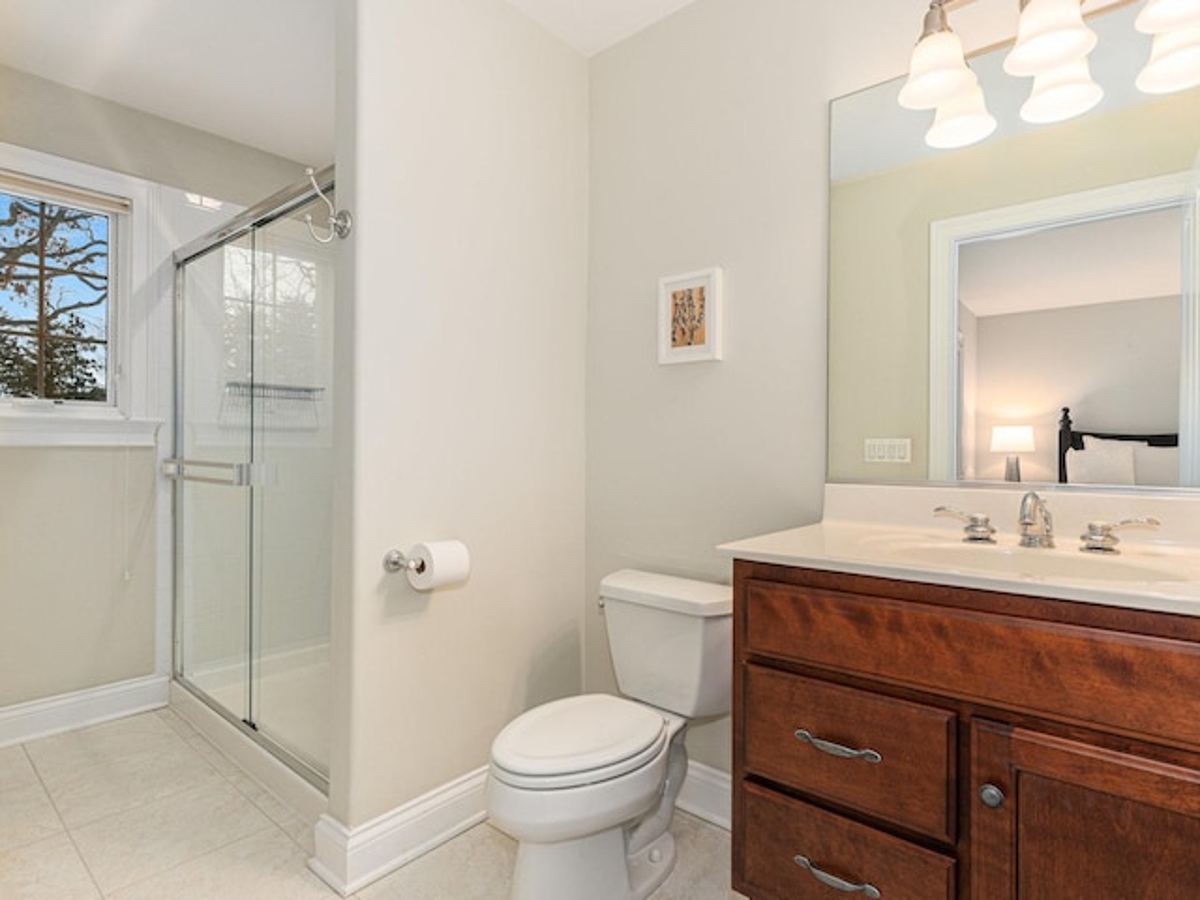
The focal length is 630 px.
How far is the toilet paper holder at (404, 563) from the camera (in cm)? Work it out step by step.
Endpoints: (382, 561), (425, 562)
Real span ~ 11.3 cm
Span in pixels = sqrt((425 - 382)**2 + (562 - 561)**2) = 43 px
Depth = focal length * real span / span in pixels = 630 * 11.3 / 43 = 165.6 cm
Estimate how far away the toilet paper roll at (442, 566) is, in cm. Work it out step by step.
Endpoints: (405, 573), (470, 573)
Real span ~ 16.8 cm
Span in pixels = 470 - 405 = 65 px
Depth = focal length * real span / span in pixels = 630 * 16.8 / 65 = 162.8 cm
